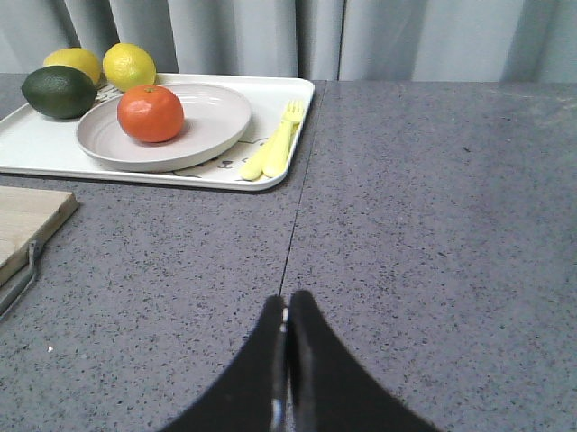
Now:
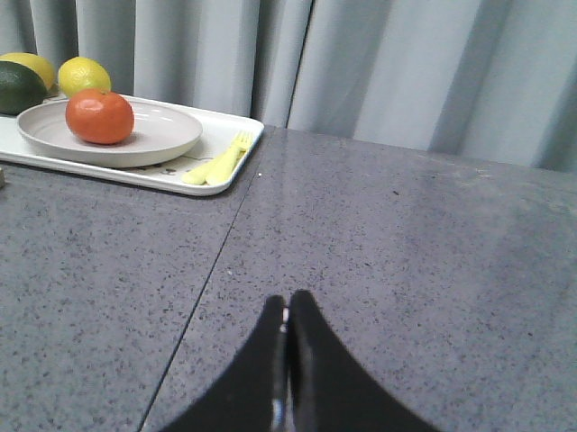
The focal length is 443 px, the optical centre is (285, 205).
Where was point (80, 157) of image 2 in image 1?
[141, 168]
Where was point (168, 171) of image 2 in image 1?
[224, 164]
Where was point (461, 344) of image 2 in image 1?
[549, 346]
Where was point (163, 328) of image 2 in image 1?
hidden
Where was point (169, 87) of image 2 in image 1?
[212, 56]
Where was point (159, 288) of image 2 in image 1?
[235, 311]
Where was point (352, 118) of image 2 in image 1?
[410, 56]
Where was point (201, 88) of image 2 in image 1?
[244, 51]
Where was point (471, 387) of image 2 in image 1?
[563, 401]
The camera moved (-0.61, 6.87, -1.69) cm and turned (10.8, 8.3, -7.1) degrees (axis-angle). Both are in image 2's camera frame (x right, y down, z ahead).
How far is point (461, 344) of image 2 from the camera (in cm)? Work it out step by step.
Match in image 1: (549, 346)
Lens distortion: small
Corrected for the turn = (549, 346) rotated by (-10.8, -8.3, 7.1) degrees = (462, 460)
Disparity in y = 460 − 344 = 116 px
Pixels from centre = 460 − 205 = 255 px
Depth = (focal length × move down − pixels from centre × move ahead) ÷ disparity = (443 × 6.87 − 255 × (-1.69)) ÷ 116 = (3043.41 − (-430.95)) ÷ 116 = 3474.36 ÷ 116 = 30.0 cm
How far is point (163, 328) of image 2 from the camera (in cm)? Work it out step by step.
Match in image 1: hidden, so can't triangulate
Depth ≈ 27.5 cm
